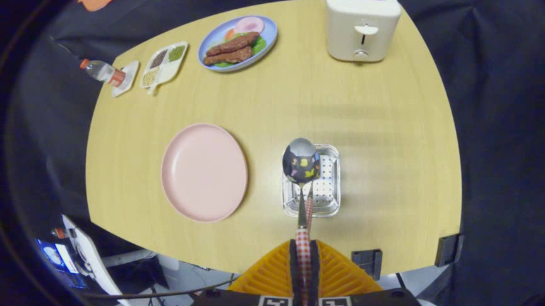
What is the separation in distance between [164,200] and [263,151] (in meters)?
0.272

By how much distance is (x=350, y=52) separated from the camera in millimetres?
322

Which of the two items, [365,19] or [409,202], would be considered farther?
[409,202]

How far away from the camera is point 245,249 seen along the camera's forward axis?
35.4cm

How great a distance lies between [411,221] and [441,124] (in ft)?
0.766

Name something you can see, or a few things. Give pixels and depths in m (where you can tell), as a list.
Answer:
- emptied pink plate (204, 171): 0.394 m
- spoon (302, 164): 0.187 m
- wire cutlery holder (329, 181)

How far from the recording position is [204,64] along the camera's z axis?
16.46 inches

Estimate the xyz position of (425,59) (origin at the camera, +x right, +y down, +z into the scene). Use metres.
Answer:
(0.350, -0.263, 0.330)

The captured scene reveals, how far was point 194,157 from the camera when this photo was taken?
403 millimetres

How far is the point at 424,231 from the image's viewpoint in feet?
0.903

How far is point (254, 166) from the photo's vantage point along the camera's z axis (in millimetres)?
378

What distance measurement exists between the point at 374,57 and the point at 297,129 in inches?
9.13

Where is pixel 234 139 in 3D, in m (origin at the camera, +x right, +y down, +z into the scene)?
(-0.070, -0.029, 0.367)

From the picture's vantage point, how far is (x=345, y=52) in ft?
1.075

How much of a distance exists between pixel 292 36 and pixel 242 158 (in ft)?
1.148

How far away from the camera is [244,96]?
410 millimetres

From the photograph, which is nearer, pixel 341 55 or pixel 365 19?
pixel 365 19

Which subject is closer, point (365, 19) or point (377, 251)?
point (365, 19)
